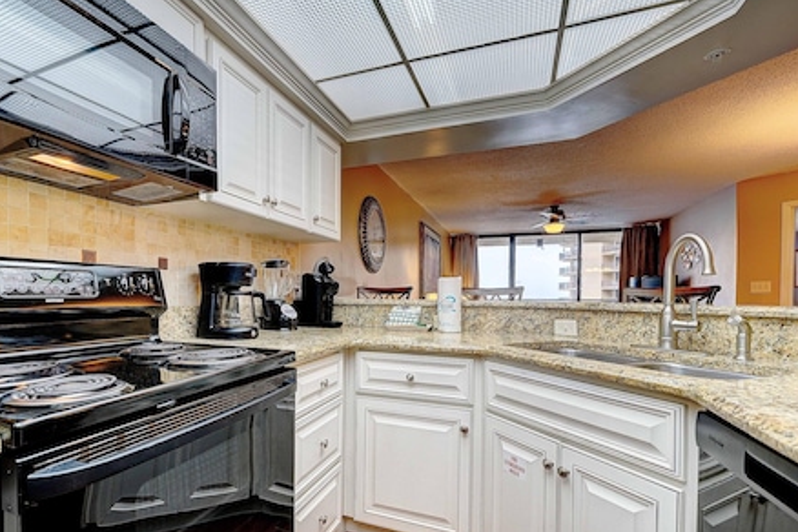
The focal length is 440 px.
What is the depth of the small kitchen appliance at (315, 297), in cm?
246.1
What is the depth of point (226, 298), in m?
1.817
